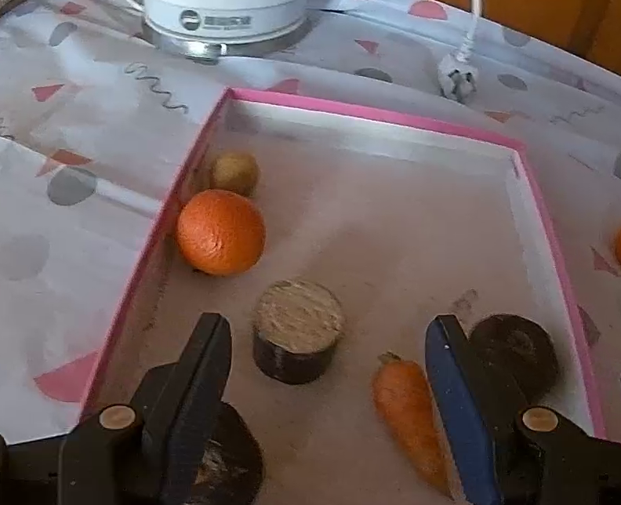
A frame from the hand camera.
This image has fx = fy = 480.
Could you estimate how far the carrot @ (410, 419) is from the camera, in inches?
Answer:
6.6in
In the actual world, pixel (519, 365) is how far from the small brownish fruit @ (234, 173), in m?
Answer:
0.160m
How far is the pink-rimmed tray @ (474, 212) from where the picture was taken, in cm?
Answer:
26.8cm
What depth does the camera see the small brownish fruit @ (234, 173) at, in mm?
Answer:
237mm
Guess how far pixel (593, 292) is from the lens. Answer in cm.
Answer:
24.5cm
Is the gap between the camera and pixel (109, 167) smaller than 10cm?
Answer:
no
